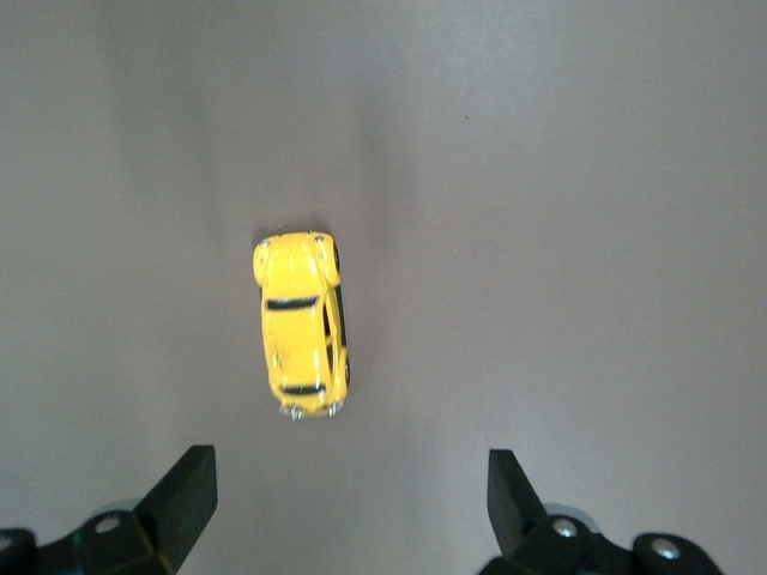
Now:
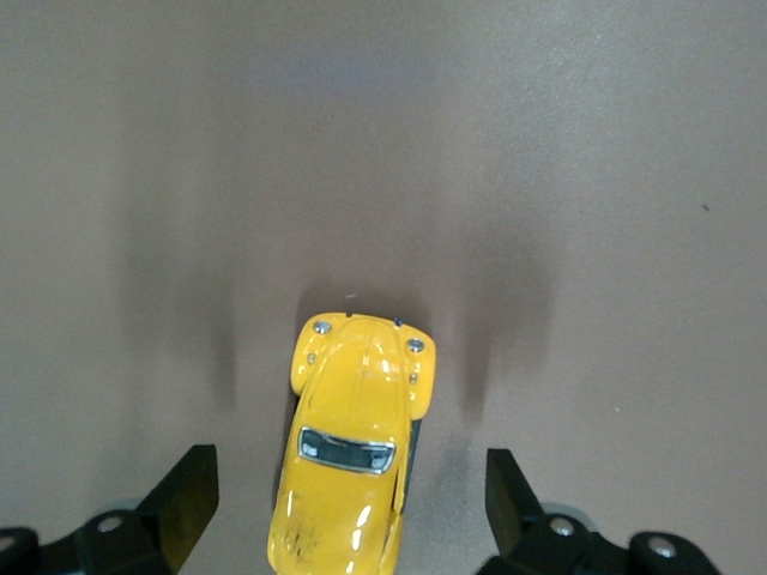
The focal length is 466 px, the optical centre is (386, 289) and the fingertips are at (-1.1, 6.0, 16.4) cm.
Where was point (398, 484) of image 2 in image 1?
[329, 317]
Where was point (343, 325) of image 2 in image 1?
[277, 240]
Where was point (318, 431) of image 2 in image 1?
[274, 298]
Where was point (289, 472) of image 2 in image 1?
[265, 325]
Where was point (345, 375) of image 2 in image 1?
[282, 265]
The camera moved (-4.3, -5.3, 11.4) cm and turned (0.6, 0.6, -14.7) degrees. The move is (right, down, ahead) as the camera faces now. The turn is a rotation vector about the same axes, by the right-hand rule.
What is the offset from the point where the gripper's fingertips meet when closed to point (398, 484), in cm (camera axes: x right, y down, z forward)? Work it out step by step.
Match in image 1: (329, 317)
Lens distortion: small
With the camera's turn undone = (329, 317) rotated by (-0.6, -0.6, 14.7) degrees = (318, 306)
Parallax in y = 306 − 484 = -178 px
Pixels from centre = 306 − 289 = 17 px
Depth = (focal length × move down − pixels from centre × move ahead) ÷ parallax = (466 × (-5.3) − 17 × 11.4) ÷ (-178) = (-2469.8 − 193.8) ÷ (-178) = -2663.6 ÷ (-178) = 15.0 cm
Right of the camera = (x − centre x) × depth ÷ focal length = (398 − 386) × 15.0 ÷ 466 = 0.4 cm
Down from the camera = (y − centre y) × depth ÷ focal length = (484 − 289) × 15.0 ÷ 466 = 6.3 cm
From the fingertips = (right, down, depth) − fingertips = (0.4, 6.3, 15.0) − (-1.1, 6.0, 16.4) = (1.5, 0.3, -1.4) cm
Between the fingers? yes
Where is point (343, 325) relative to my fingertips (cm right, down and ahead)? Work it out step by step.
Match in image 1: (277, 240)
Lens distortion: small
With the camera's turn undone = (277, 240) rotated by (-0.6, -0.6, 14.7) degrees = (287, 218)
Parallax in y = 218 − 325 = -107 px
Pixels from centre = 218 − 289 = -71 px
Depth = (focal length × move down − pixels from centre × move ahead) ÷ parallax = (466 × (-5.3) − (-71) × 11.4) ÷ (-107) = (-2469.8 − (-809.4)) ÷ (-107) = -1660.4 ÷ (-107) = 15.5 cm
Right of the camera = (x − centre x) × depth ÷ focal length = (343 − 386) × 15.5 ÷ 466 = -1.4 cm
Down from the camera = (y − centre y) × depth ÷ focal length = (325 − 289) × 15.5 ÷ 466 = 1.2 cm
From the fingertips = (right, down, depth) − fingertips = (-1.4, 1.2, 15.5) − (-1.1, 6.0, 16.4) = (-0.3, -4.8, -0.9) cm
Between the fingers? no
